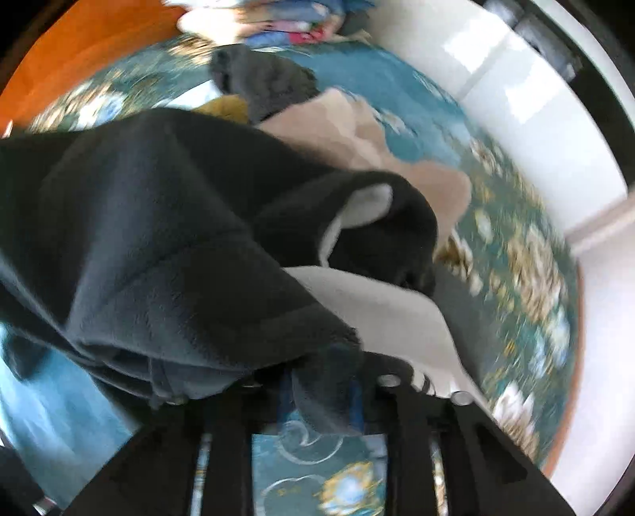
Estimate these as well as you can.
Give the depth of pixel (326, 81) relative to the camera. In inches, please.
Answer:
About 18.2 inches
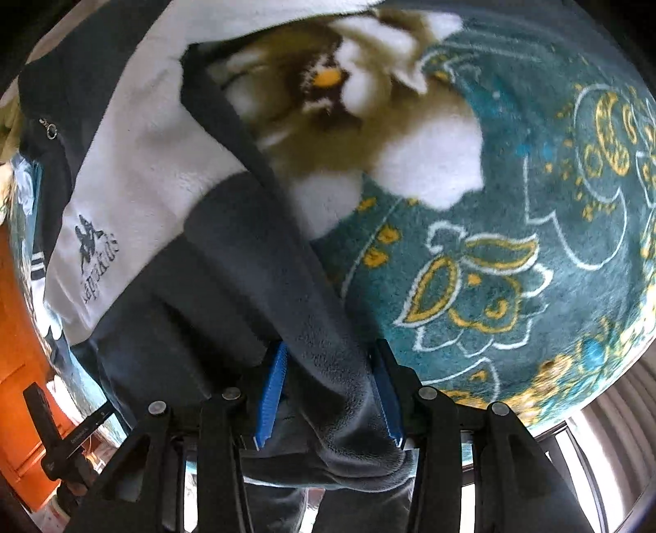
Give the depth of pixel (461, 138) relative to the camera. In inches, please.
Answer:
About 3.2 inches
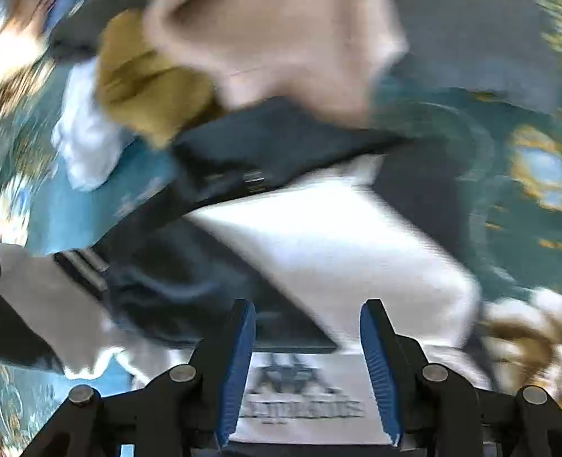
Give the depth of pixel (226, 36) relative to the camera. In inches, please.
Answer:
About 10.6 inches
